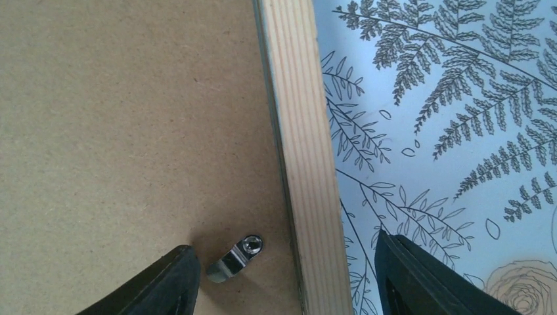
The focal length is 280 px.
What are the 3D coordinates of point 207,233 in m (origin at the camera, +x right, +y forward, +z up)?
(-0.026, 0.102, -0.027)

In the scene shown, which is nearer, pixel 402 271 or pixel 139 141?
pixel 402 271

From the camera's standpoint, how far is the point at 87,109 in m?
0.095

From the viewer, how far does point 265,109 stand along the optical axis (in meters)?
0.097

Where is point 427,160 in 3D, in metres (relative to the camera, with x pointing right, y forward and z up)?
(0.056, 0.106, 0.000)

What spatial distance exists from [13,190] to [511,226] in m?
0.185

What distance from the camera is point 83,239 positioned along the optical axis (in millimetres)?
102

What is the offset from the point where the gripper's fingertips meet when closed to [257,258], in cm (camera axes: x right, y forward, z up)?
(-1.0, 0.8, -0.2)

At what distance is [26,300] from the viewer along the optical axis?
102mm

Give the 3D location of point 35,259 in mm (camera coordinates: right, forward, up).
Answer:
(-89, 101, -36)

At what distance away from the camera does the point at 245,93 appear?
0.096m

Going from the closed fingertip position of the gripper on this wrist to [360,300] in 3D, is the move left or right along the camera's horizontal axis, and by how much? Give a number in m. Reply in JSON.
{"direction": "right", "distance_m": 0.030}

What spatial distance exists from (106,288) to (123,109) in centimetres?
6.6

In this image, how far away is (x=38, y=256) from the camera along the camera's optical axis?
101 mm

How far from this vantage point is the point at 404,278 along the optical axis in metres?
0.074

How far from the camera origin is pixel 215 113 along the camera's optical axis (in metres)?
0.096

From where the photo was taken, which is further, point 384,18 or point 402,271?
point 384,18

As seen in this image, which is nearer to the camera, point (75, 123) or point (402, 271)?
point (402, 271)

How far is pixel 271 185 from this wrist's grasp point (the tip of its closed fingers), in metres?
0.026

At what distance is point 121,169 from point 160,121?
23mm

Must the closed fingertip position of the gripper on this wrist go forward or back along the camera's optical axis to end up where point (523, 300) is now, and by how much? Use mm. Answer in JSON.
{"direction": "forward", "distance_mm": 18}

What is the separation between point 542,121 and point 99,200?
0.166 metres

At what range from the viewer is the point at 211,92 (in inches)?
3.77

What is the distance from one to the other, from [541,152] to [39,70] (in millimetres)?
182
